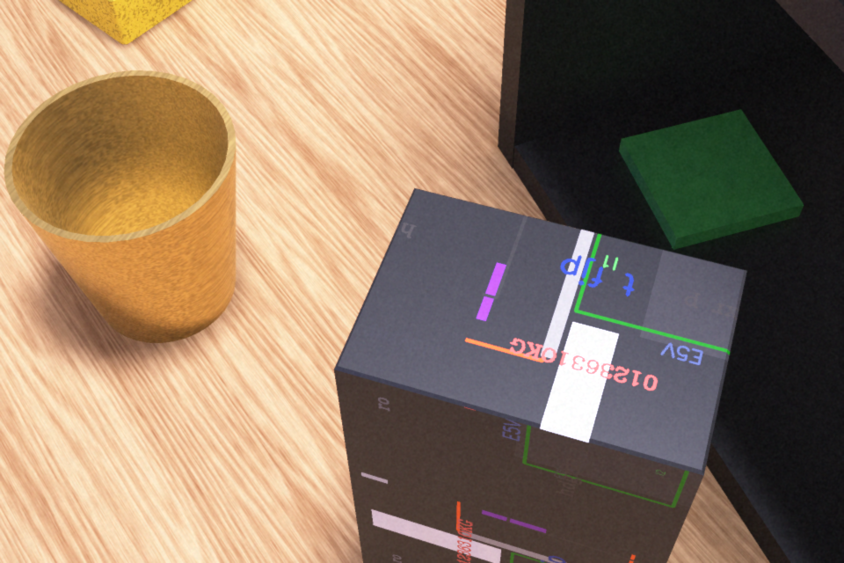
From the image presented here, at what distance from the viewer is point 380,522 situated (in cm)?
34.9

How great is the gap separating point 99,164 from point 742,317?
0.283m

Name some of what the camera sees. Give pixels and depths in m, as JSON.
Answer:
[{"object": "cup", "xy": [130, 183], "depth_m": 0.501}, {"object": "tile", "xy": [709, 179], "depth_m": 0.511}]

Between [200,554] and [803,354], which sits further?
[803,354]

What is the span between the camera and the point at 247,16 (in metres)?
0.616

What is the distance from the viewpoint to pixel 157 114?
1.564 ft

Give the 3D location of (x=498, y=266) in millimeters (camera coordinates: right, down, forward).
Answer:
(20, -4, 297)

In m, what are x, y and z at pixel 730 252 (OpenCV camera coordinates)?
(0.136, -0.013, 0.497)

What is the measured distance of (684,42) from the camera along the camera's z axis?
53.0 cm

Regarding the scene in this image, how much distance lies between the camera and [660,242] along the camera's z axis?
1.645 ft

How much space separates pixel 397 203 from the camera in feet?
1.763

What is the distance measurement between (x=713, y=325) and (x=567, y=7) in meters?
0.232

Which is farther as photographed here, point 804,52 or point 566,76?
point 804,52

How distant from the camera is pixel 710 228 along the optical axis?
0.495 metres

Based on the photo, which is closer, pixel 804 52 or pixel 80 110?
pixel 80 110

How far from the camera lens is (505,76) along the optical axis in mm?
514

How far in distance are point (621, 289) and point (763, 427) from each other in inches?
7.29

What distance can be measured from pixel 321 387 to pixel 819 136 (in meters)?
0.265
